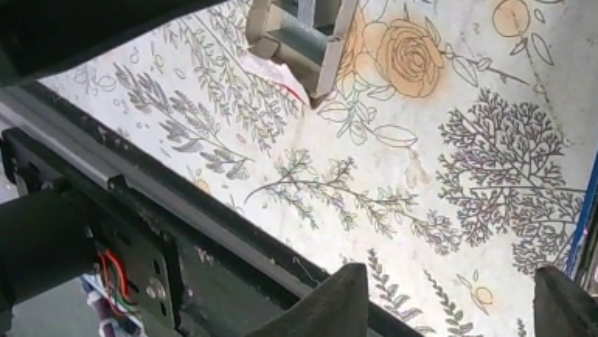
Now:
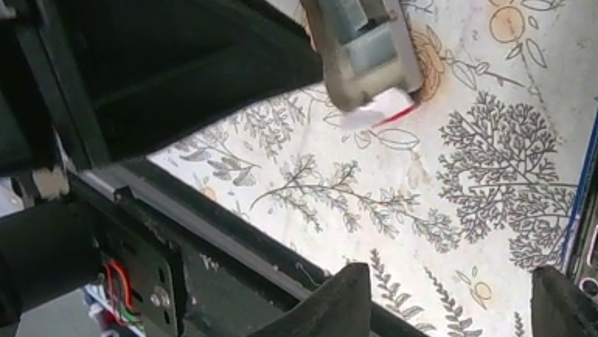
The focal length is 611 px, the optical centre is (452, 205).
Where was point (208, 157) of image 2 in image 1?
[201, 149]
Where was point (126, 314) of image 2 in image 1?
[123, 304]
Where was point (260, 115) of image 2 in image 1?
[252, 107]
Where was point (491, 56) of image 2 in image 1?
[494, 51]
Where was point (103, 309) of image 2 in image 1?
[101, 297]
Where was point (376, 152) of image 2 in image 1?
[373, 150]
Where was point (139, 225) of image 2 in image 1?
[133, 216]
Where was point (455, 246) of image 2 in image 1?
[456, 248]
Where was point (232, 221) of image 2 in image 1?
[226, 214]
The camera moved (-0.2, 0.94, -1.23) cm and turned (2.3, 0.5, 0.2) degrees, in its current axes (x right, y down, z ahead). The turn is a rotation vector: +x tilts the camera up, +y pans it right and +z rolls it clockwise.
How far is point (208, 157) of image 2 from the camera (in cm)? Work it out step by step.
Match in image 1: (201, 149)
Lens distortion: small
With the camera's turn undone = (201, 149) rotated by (-2.3, -0.5, -0.2) degrees = (195, 174)
Parallax in y = 174 - 157 = 17 px
Pixels from centre = 174 - 205 = -31 px
Depth = (focal length · move down - pixels from centre · move ahead) / parallax = (611 · 0.94 - (-31) · (-1.23)) / 17 = (574.34 - 38.13) / 17 = 536.21 / 17 = 31.5 cm
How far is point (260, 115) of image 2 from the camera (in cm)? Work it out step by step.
Match in image 1: (252, 107)
Lens distortion: small
With the camera's turn undone = (252, 107) rotated by (-2.3, -0.5, -0.2) degrees = (247, 132)
Parallax in y = 132 - 115 = 17 px
Pixels from centre = 132 - 205 = -73 px
Depth = (focal length · move down - pixels from centre · move ahead) / parallax = (611 · 0.94 - (-73) · (-1.23)) / 17 = (574.34 - 89.79) / 17 = 484.55 / 17 = 28.5 cm
